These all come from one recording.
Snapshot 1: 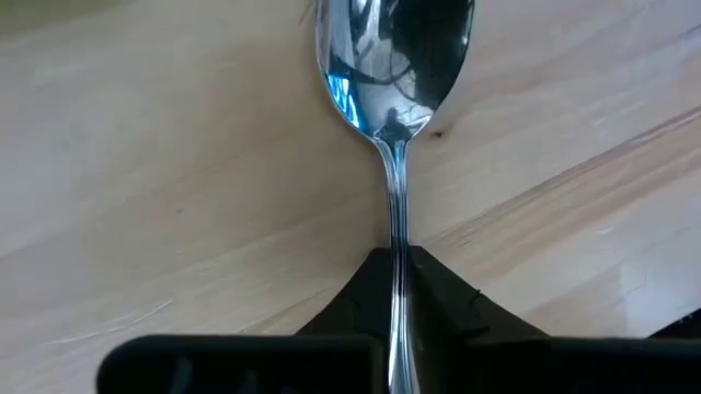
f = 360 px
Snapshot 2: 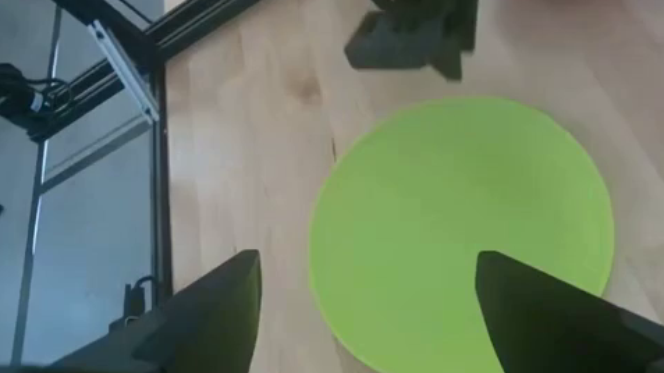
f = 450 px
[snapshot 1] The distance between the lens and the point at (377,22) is 3.2 inches.
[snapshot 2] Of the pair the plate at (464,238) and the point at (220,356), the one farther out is the plate at (464,238).
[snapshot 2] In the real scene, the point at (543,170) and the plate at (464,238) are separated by 3.2 inches, point to point.
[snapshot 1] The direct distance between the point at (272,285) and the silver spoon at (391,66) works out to 2.5 inches.
